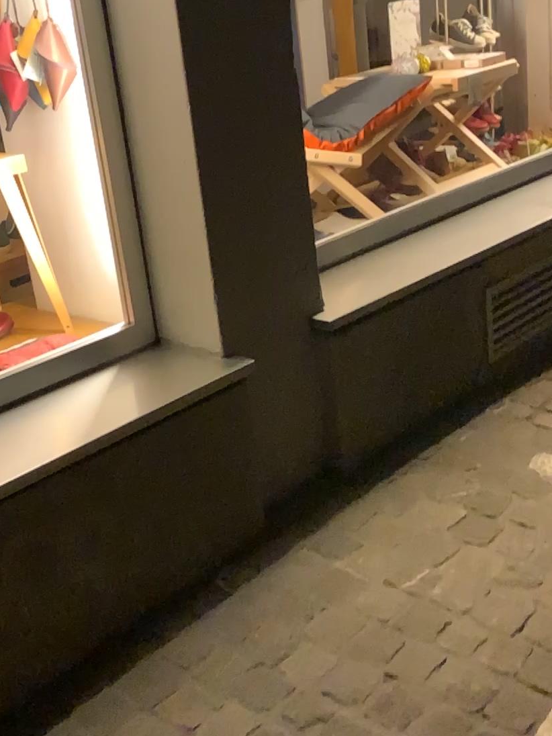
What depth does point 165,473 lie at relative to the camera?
89.1 inches

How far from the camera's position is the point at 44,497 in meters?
2.02

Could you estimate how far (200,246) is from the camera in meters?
2.33

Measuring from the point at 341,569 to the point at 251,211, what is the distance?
0.82 m

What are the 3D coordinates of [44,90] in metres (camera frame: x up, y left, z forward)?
(0.68, 0.56, 2.56)

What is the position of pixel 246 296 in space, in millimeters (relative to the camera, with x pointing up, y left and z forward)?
(164, 69, 2446)

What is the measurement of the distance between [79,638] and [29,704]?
169mm

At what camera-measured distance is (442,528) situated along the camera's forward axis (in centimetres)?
246

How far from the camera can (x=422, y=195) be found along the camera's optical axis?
3.40 meters

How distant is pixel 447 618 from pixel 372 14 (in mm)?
3167

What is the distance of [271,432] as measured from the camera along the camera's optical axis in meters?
2.55

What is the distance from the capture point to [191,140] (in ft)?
7.33

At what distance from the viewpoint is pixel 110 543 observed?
7.12 ft

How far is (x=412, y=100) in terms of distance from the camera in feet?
11.4

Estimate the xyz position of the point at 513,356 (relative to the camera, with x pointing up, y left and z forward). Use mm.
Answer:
(33, -706, 3210)
